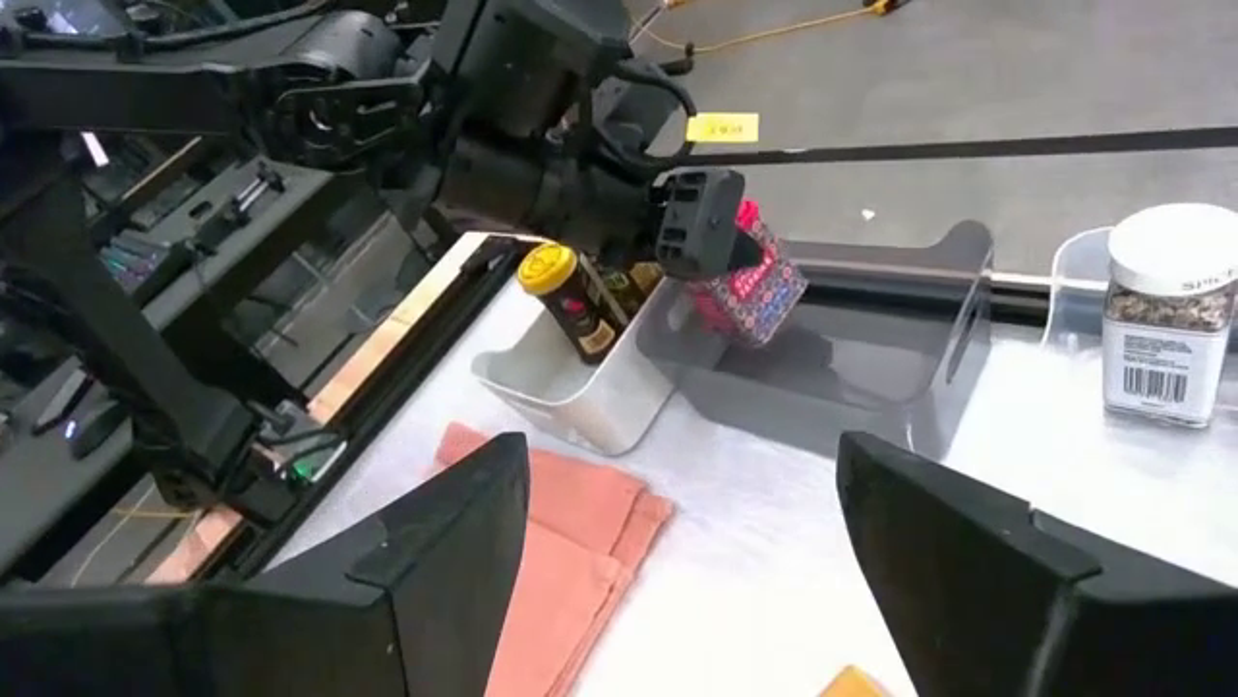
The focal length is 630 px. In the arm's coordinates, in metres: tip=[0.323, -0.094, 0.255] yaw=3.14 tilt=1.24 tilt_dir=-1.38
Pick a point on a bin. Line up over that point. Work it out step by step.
Bin: pixel (823, 372)
Going straight down, the gripper lands: below the picture
Error right in the picture ~ 0.002 m
Error up in the picture ~ 0.246 m
Picture right, in the arm's axes = (cos(yaw), sin(yaw)) = (cos(3.14), sin(3.14)) = (-1.000, 0.002)
Picture up, in the arm's axes = (-sin(yaw), cos(yaw)) = (-0.002, -1.000)
Move = error right * picture right + error up * picture up = 0.002 * (-1.000, 0.002) + 0.246 * (-0.002, -1.000) = (-0.002, -0.246) m
Goal = tip + move = (0.323, -0.094) + (-0.002, -0.246) = (0.321, -0.340) m
Distance to move = sqrt((-0.002)**2 + (-0.246)**2) = 0.246 m
Lined up already (within 0.02 m)? 0.246 >= 0.02, so no
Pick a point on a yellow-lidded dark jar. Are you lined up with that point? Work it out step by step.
Yellow-lidded dark jar: pixel (571, 301)
Going straight down, the gripper lands: below the picture
Error right in the picture ~ -0.159 m
Error up in the picture ~ 0.328 m
Picture right, in the arm's axes = (cos(yaw), sin(yaw)) = (cos(3.14), sin(3.14)) = (-1.000, 0.002)
Picture up, in the arm's axes = (-sin(yaw), cos(yaw)) = (-0.002, -1.000)
Move = error right * picture right + error up * picture up = -0.159 * (-1.000, 0.002) + 0.328 * (-0.002, -1.000) = (0.158, -0.328) m
Goal = tip + move = (0.323, -0.094) + (0.158, -0.328) = (0.481, -0.422) m
Distance to move = sqrt(0.158**2 + (-0.328)**2) = 0.364 m
Lined up (within 0.02 m)? 0.364 >= 0.02, so no
